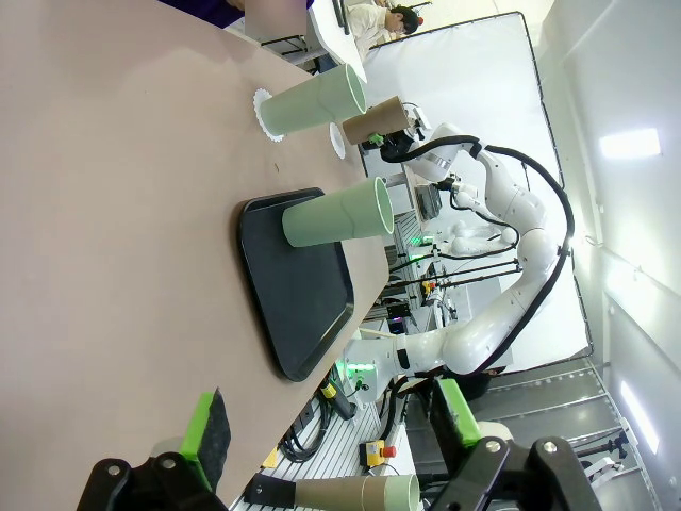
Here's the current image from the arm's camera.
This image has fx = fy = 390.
Need depth of the spot at pixel [669, 208] from the camera. Round it. Use a full sentence.
Answer:
The estimated depth of the spot at pixel [669, 208] from the camera is 7 ft.
In this photo, does the spot at pixel [631, 277] lie less than 4 ft from the point the shot was taken from?
Answer:
no
how far away is the spot at pixel [321, 462] from the camera in this shot
Round it. Use a full sentence.
Answer:
The estimated depth of the spot at pixel [321, 462] from the camera is 3 ft.
dist the spot at pixel [669, 208] to the spot at pixel [439, 18]? Round it. Use a full sentence.
Answer:
Going straight from the spot at pixel [669, 208] to the spot at pixel [439, 18] covers 10 ft.
Which one is more in the foreground, the spot at pixel [439, 18] or the spot at pixel [100, 317]? Use a full sentence.
Answer:
Comparing the spot at pixel [439, 18] with the spot at pixel [100, 317], the nearer to the camera is the spot at pixel [100, 317].
Work out how far the spot at pixel [275, 266] is from the camera's viewpoint. Round it. Use a full sentence.
Answer:
The camera is separated from the spot at pixel [275, 266] by 2 ft.
the depth at the spot at pixel [645, 64]? Round it. Use a full sentence.
Answer:
The distance from the camera to the spot at pixel [645, 64] comes out to 6 ft.
What's the 3D distance the spot at pixel [645, 64] to the spot at pixel [321, 462]? Round it. Use a full sentence.
Answer:
Going straight from the spot at pixel [645, 64] to the spot at pixel [321, 462] covers 10 ft.
